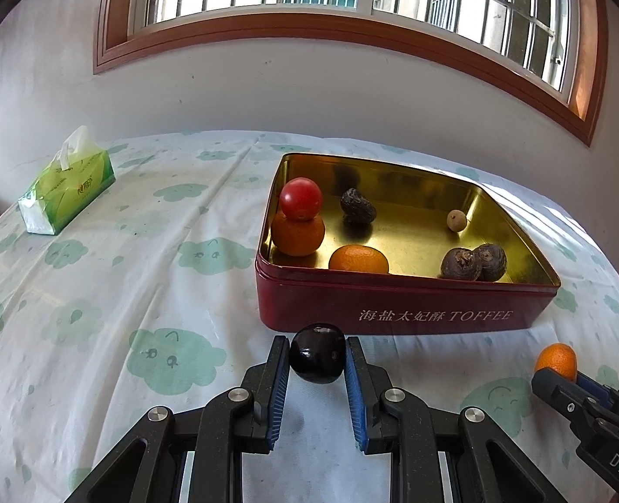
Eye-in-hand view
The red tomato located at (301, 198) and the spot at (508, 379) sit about 196 mm from each other.
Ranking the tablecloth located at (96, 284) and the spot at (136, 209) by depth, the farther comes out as the spot at (136, 209).
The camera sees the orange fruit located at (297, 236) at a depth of 193 mm.
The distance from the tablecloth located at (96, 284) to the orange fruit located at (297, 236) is 172 mm.
